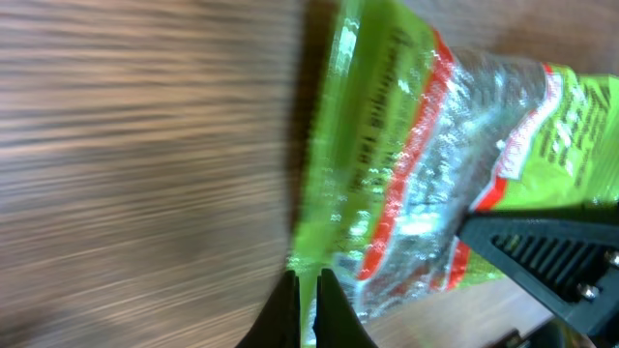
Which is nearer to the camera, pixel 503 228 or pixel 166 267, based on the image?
pixel 166 267

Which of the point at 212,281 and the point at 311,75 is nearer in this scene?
the point at 311,75

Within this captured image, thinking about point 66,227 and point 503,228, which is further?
point 503,228

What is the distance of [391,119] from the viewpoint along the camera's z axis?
0.101 meters

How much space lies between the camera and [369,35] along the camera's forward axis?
0.091 meters

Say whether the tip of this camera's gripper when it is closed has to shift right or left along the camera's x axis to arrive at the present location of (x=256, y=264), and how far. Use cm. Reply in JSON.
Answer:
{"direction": "left", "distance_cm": 2.0}

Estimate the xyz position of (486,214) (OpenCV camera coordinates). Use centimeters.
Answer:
(8.8, 2.0, 15.6)

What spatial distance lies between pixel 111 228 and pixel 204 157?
0.033 meters

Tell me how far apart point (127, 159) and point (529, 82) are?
0.148m

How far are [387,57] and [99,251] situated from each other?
0.335ft

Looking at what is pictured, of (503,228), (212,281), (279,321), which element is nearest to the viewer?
(279,321)

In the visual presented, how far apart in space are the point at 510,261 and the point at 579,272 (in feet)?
0.102

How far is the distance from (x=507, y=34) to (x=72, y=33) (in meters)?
0.153

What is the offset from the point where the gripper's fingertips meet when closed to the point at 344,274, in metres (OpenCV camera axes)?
(0.015, 0.007, 0.035)

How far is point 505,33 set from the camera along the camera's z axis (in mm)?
132

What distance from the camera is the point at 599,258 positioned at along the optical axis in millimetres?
147

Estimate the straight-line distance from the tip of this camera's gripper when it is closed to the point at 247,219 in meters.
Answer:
0.033

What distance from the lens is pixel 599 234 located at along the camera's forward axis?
13.9 cm

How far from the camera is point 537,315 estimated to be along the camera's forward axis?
0.481 metres

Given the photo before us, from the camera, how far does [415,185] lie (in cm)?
12.2

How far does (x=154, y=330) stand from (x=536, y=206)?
0.593ft

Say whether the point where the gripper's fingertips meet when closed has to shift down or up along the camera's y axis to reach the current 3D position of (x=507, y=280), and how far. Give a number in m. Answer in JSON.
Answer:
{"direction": "down", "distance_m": 0.071}

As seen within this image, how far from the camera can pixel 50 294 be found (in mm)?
90

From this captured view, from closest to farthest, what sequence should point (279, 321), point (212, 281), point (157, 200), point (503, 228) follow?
point (279, 321) → point (157, 200) → point (212, 281) → point (503, 228)

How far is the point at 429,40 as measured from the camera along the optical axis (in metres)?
0.096

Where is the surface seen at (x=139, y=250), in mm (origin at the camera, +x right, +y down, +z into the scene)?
(-53, 24, 97)

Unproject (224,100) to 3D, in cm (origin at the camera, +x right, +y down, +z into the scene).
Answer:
(-2.4, -2.1, 8.8)
